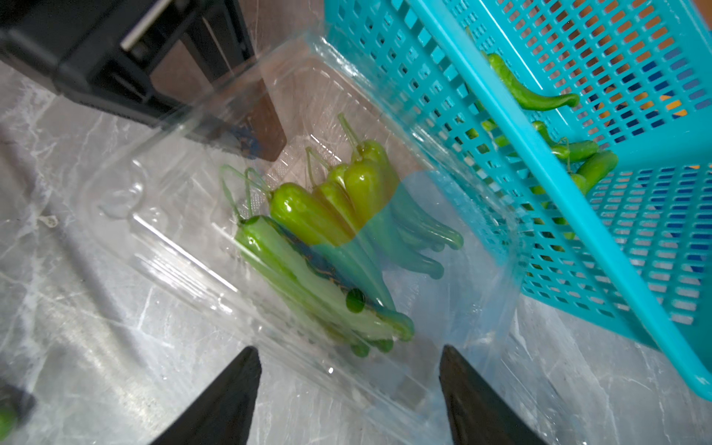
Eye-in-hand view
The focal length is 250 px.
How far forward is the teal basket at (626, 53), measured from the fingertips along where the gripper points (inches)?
approximately 8.4 inches
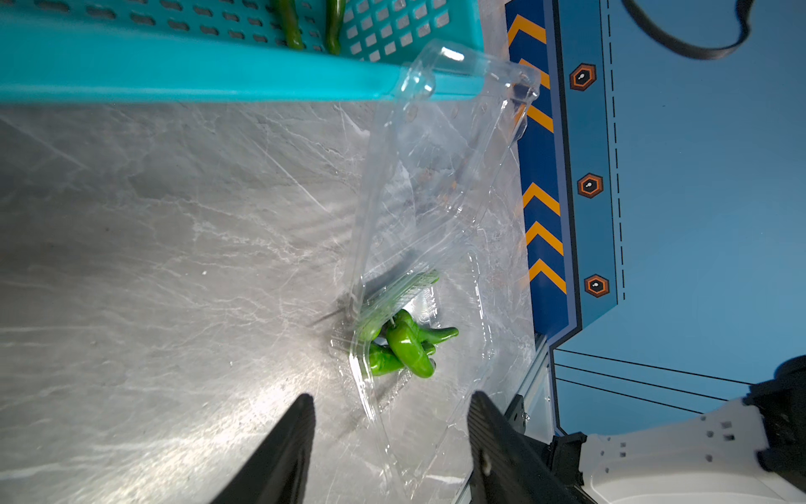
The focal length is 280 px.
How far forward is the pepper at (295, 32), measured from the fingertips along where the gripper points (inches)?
approximately 7.0 inches
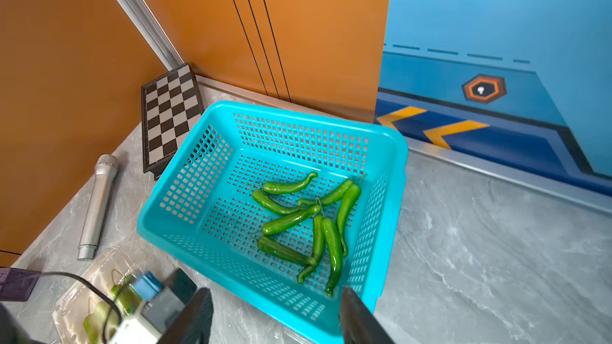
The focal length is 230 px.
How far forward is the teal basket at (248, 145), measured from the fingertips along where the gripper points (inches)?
approximately 15.8 inches
